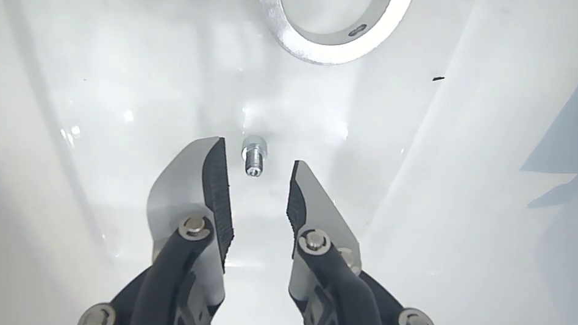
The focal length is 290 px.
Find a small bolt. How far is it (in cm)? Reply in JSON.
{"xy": [252, 153], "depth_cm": 13.7}
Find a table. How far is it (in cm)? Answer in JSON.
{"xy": [57, 86], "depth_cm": 12.8}
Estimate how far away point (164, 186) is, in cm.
10.3
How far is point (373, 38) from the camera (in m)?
0.100
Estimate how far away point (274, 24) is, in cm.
9.8
